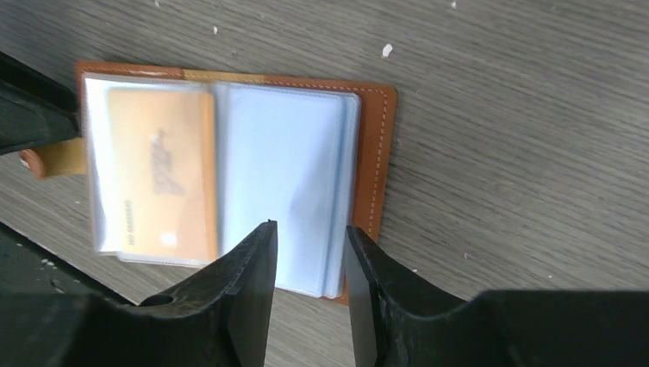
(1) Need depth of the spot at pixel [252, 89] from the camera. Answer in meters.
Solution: The camera is 0.17 m from the spot at pixel [252, 89].
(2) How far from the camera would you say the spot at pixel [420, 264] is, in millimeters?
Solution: The camera is 169 mm from the spot at pixel [420, 264].
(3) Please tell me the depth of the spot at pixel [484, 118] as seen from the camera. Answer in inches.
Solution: About 6 in.
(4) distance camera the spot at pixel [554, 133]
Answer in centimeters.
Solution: It's about 14 cm away.
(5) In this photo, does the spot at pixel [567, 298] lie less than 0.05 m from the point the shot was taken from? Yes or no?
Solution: yes
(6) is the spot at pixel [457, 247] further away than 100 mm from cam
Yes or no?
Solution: yes
